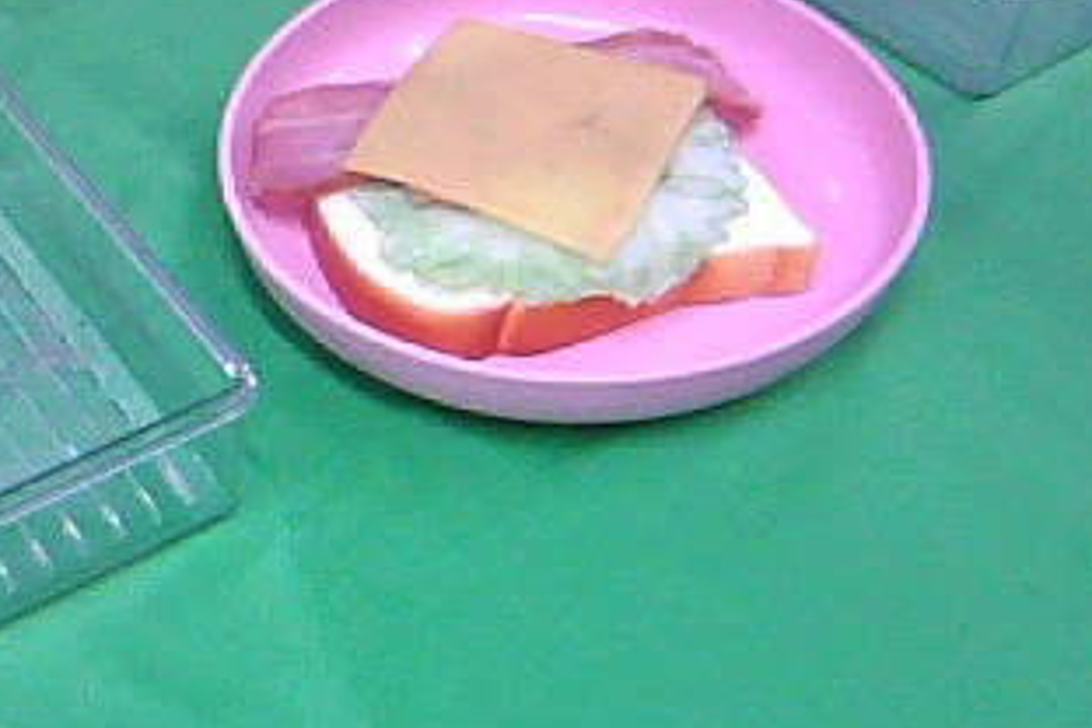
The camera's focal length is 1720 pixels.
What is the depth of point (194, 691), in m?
0.432
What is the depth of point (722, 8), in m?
0.571
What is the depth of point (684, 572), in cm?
45.2
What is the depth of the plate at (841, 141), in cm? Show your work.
True size ≈ 20.7 cm
Opposite edges: (222, 182), (929, 182)
Size in the image = 929 - 222 = 707 px
Depth = focal length * true size / size in the image = 1720 * 20.7 / 707 = 50.4 cm
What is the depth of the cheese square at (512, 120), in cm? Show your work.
True size ≈ 8.6 cm
Opposite edges: (402, 80), (662, 174)
Size in the image = sqrt((662 - 402)^2 + (174 - 80)^2) = 276 px
Depth = focal length * true size / size in the image = 1720 * 8.6 / 276 = 53.6 cm
